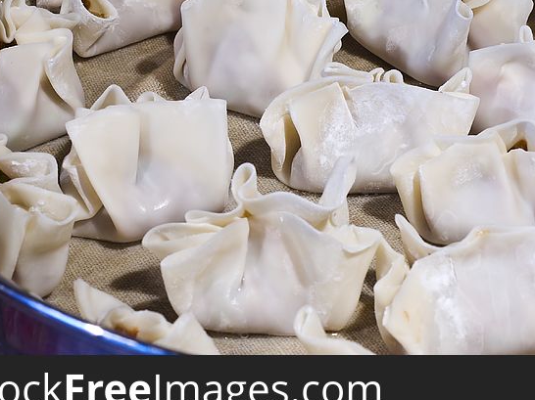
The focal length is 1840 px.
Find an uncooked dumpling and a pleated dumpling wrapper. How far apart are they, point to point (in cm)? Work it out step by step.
Uncooked dumpling: at (505, 184), depth ≈ 47.4 cm
Pleated dumpling wrapper: at (268, 257), depth ≈ 45.3 cm
Difference across the image ≈ 6.2 cm
Depth difference = 47.4 - 45.3 = 2.1 cm
Distance = √(difference across the image² + depth difference²) = √(6.2² + 2.1²) = 6.5 cm
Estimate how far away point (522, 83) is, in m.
0.50
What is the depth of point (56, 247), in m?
0.46
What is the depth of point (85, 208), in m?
0.47
